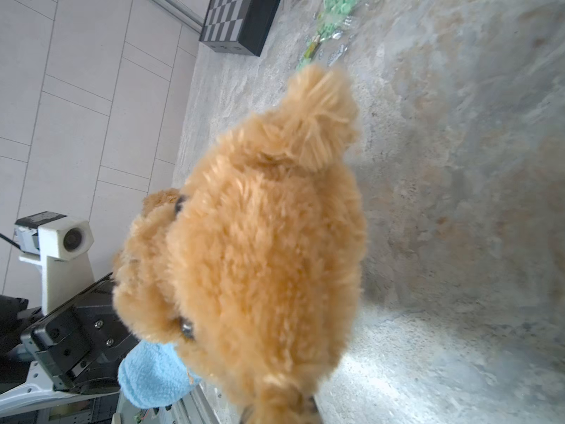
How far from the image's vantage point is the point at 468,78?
0.154 meters

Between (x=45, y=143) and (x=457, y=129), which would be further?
(x=45, y=143)

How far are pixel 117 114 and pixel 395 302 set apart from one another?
0.767 metres

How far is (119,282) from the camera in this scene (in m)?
0.096

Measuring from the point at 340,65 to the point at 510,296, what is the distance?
21.5cm

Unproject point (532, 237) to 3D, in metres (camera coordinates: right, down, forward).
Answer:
(0.119, 0.012, 0.118)

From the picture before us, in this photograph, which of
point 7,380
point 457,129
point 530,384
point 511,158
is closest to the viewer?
point 530,384

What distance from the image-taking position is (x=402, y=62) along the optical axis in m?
0.190

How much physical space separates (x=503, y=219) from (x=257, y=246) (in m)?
0.136

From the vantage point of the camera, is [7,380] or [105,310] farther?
[7,380]

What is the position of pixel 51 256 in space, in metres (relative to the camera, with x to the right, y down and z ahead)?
(-0.205, 0.037, 0.201)

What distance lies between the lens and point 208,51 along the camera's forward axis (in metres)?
0.607

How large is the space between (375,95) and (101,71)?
719mm

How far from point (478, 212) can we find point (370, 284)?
0.075 metres

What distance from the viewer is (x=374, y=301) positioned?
0.547 feet

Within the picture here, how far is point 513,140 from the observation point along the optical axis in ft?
0.430

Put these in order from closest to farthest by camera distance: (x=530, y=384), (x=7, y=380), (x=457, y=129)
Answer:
1. (x=530, y=384)
2. (x=457, y=129)
3. (x=7, y=380)

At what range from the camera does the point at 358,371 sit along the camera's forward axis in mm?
164

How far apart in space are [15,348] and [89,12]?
70.9cm

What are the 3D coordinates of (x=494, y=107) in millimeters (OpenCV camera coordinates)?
(117, -54, 141)

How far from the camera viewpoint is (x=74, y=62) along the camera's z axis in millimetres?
584

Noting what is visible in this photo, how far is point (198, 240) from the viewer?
6.9cm
